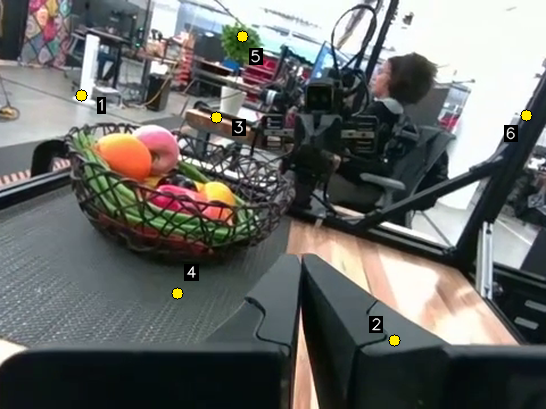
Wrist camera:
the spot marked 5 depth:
183.3 cm
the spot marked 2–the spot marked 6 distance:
77.2 cm
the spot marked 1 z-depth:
504.8 cm
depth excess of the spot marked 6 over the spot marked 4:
26.1 cm
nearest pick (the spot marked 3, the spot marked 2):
the spot marked 2
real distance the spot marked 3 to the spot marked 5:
42.8 cm
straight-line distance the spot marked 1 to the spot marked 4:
552.8 cm
